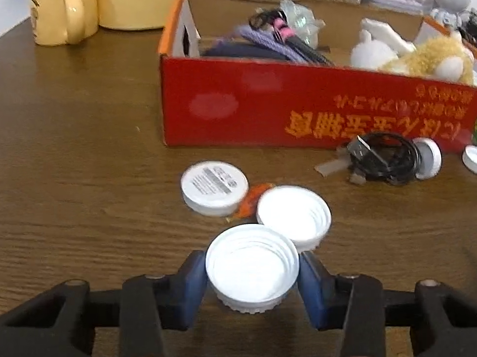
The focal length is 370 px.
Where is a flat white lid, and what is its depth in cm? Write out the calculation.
Pixel: (213, 186)
Opposite edges: (180, 189), (248, 189)
Apparent size = 248 - 180 = 68 px
Physical size ≈ 4.1 cm
Distance = focal length * physical size / apparent size = 370 * 4.1 / 68 = 22.3 cm
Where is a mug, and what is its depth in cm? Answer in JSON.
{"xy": [61, 10], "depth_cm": 38.2}
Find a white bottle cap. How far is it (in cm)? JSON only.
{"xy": [253, 274], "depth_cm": 13.9}
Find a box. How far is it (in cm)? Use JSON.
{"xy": [345, 116], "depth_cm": 26.0}
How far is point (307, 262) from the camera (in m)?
0.13
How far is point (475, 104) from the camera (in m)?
0.26
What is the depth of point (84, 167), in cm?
23.7
